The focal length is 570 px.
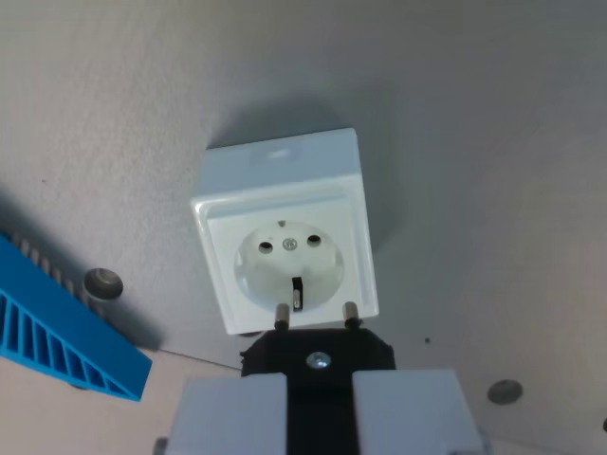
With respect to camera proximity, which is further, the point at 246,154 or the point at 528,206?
the point at 528,206

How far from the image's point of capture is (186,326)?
0.283 metres

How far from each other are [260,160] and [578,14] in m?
0.128

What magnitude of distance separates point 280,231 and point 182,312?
0.290ft

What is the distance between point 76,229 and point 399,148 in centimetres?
14.6

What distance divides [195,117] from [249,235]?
0.058 m

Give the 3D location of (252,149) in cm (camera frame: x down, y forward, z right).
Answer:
(-3.6, 22.9, -2.2)

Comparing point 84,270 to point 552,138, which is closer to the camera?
point 552,138

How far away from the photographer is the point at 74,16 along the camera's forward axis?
0.702ft

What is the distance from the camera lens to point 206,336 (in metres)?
0.286

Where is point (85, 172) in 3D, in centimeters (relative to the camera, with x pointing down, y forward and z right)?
(-2.8, 24.4, -9.4)

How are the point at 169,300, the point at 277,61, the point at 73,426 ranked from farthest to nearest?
the point at 73,426
the point at 169,300
the point at 277,61

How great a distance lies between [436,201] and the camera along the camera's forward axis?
0.815ft

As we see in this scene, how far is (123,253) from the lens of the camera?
0.864ft

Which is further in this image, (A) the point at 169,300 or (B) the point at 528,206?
(A) the point at 169,300

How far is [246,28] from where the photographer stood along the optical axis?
0.704 feet

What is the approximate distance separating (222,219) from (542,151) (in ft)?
0.439

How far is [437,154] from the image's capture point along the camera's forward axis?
238mm

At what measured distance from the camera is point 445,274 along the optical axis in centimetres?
26.7

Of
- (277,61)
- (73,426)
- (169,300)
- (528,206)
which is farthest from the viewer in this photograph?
(73,426)

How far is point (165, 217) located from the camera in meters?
0.254

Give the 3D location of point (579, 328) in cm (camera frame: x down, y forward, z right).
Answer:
(4.3, 28.3, 13.1)

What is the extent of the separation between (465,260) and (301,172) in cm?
10.0
